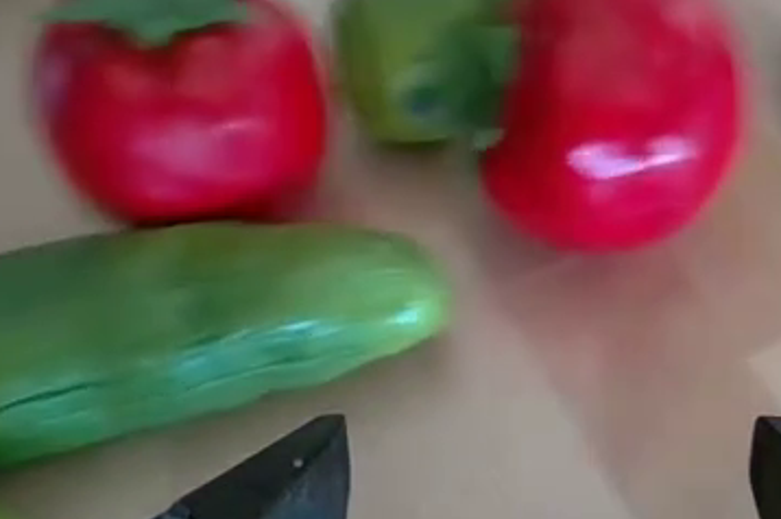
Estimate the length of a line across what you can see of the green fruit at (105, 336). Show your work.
Real size ≈ 4.5 cm
Edges: (80, 239), (130, 433)
Size in pixels = √((130 − 80)² + (433 − 239)²) = 200 px
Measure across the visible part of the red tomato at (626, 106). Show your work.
Real size ≈ 5.3 cm
Edges: (512, 83), (738, 129)
Size in pixels = √((738 − 512)² + (129 − 83)²) = 231 px
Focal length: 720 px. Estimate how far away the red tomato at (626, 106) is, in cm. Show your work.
Depth = focal length × real size ÷ size in pixels = 720 × 5.3 ÷ 231 = 16.5 cm
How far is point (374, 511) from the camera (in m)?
0.17
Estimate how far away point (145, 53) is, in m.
0.15
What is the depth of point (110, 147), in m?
0.16
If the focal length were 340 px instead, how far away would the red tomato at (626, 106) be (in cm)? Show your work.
Depth = focal length × real size ÷ size in pixels = 340 × 5.3 ÷ 231 = 7.8 cm
